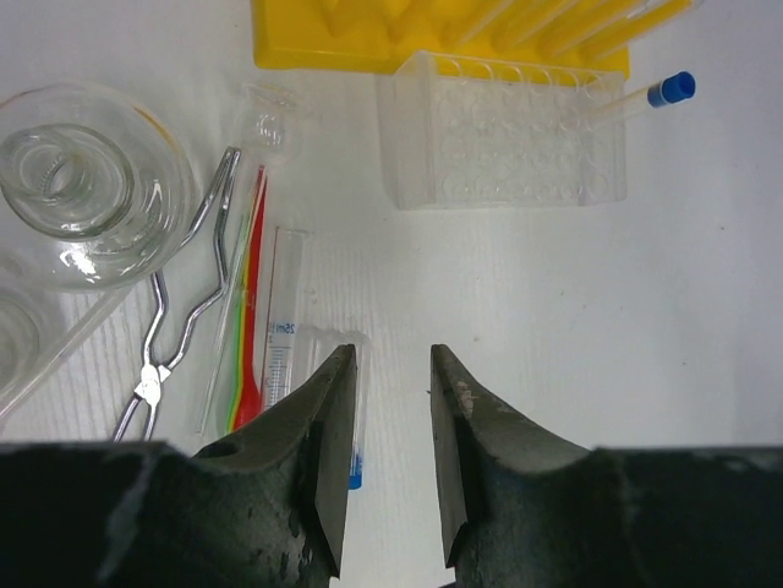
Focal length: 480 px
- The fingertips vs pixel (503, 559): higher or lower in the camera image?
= higher
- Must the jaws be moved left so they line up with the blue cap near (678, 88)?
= no
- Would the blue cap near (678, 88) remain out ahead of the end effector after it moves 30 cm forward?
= no
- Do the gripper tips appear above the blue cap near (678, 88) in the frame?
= no
